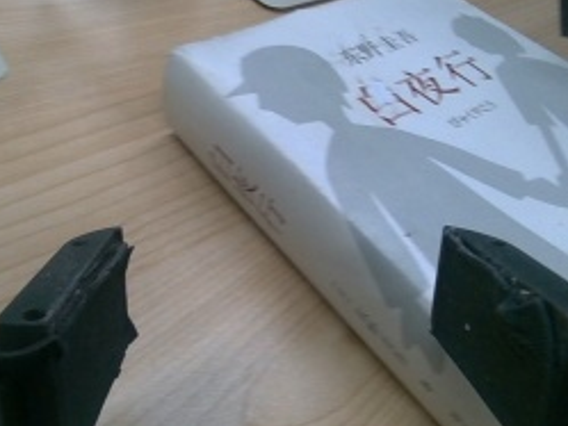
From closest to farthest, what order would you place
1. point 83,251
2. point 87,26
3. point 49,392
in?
point 49,392 < point 83,251 < point 87,26

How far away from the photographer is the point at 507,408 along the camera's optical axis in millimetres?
82

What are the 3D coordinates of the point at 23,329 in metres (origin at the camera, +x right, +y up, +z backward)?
(-0.036, -0.016, -0.064)

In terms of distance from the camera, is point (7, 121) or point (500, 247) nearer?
point (500, 247)

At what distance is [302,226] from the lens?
15.1 cm

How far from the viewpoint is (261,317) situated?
0.513 ft

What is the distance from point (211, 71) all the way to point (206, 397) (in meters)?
0.104

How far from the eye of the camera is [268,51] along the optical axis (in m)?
0.179

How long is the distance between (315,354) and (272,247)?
4.1 centimetres

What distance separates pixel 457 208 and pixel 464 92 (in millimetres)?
60

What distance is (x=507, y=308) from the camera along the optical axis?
81 millimetres

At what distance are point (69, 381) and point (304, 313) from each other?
0.101 m

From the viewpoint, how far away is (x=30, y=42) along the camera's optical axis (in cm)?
21.7

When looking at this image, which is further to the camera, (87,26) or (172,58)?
(87,26)

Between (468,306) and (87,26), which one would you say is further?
(87,26)

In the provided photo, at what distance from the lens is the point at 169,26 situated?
251 mm

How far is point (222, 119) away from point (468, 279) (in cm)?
9.8

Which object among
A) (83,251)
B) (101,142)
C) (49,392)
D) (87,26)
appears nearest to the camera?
(49,392)

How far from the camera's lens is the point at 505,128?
180 mm

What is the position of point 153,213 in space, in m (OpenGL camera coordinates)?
(-0.046, 0.000, -0.172)

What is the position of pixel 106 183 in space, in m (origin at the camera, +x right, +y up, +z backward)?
(-0.065, 0.011, -0.175)

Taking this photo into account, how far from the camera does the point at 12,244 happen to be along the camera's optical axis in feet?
0.490

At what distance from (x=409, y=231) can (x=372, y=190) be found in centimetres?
1.6
